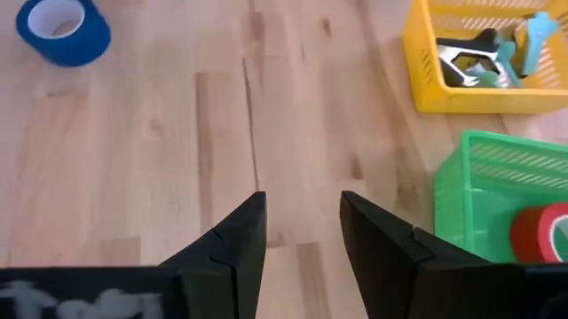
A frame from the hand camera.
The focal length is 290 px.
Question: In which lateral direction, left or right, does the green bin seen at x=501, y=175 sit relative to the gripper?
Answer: right

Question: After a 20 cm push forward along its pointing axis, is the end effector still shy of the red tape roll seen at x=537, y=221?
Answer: no

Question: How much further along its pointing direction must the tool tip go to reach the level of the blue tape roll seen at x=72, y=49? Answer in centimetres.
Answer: 15.5 cm

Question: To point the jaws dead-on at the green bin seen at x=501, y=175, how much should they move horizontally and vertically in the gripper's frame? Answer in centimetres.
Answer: right by 15.4 cm / down by 3.2 cm

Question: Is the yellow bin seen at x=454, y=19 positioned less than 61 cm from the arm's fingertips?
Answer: yes

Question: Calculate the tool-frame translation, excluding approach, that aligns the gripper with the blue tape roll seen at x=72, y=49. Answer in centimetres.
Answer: left by 18.3 cm / up by 5.8 cm

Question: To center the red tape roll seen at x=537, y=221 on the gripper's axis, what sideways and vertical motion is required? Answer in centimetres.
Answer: right by 16.9 cm / down by 5.6 cm

